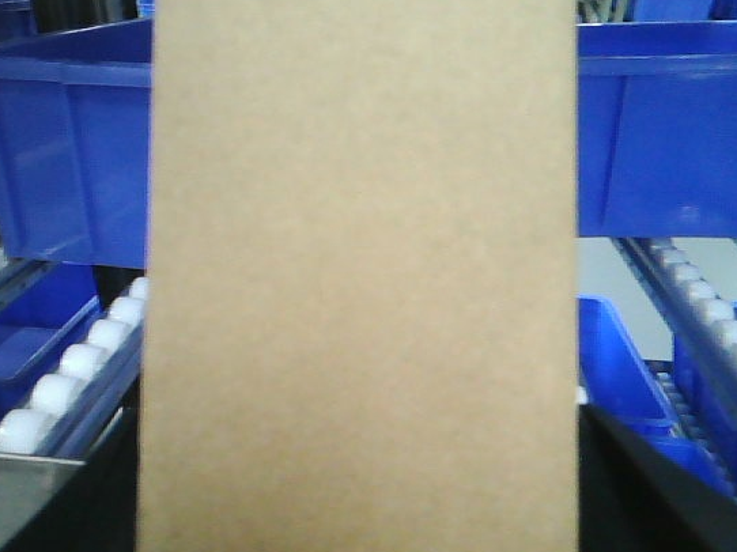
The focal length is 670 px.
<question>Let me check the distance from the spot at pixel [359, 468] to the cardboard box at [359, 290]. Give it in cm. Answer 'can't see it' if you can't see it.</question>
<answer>2.1 cm</answer>
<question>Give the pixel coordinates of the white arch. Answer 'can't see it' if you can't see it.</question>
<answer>can't see it</answer>
